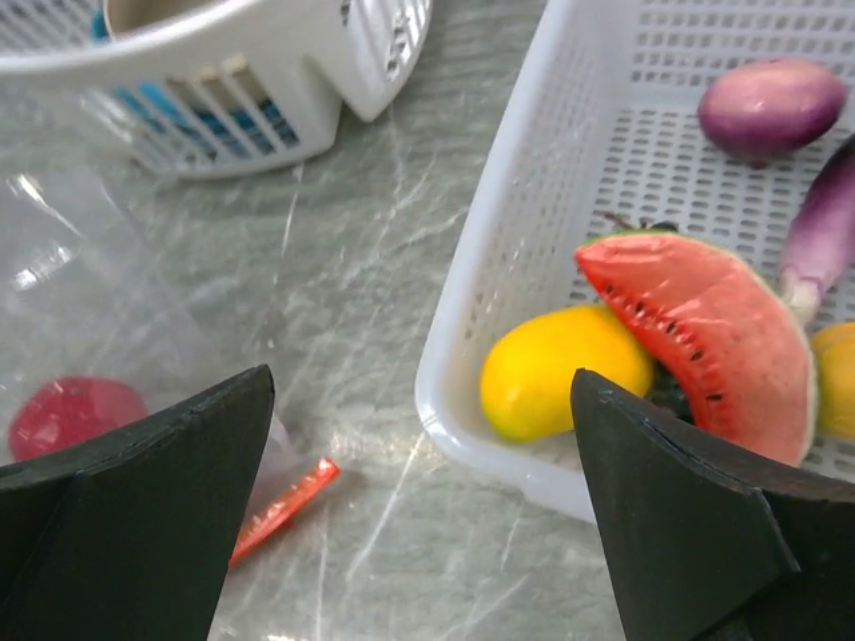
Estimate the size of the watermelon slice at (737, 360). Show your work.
True span ≈ 12.7 cm
Edges: (641, 231), (806, 451)
Apparent span = √((806 − 641)² + (451 − 231)²) = 275 px
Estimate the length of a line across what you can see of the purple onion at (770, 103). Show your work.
True span ≈ 5.8 cm
Edges: (753, 63), (792, 150)
Apparent span = √((792 − 753)² + (150 − 63)²) = 95 px
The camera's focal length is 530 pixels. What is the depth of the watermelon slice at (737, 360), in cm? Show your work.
Distance = focal length × true span ÷ apparent span = 530 × 12.7 ÷ 275 = 24.5 cm
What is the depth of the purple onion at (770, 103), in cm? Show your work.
Distance = focal length × true span ÷ apparent span = 530 × 5.8 ÷ 95 = 32.4 cm
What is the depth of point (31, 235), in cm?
50.5
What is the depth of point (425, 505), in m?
0.324
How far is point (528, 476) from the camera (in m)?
0.218
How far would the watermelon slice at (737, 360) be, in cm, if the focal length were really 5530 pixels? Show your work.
Distance = focal length × true span ÷ apparent span = 5530 × 12.7 ÷ 275 = 255.4 cm
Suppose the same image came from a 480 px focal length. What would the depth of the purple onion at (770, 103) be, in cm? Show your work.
Distance = focal length × true span ÷ apparent span = 480 × 5.8 ÷ 95 = 29.3 cm
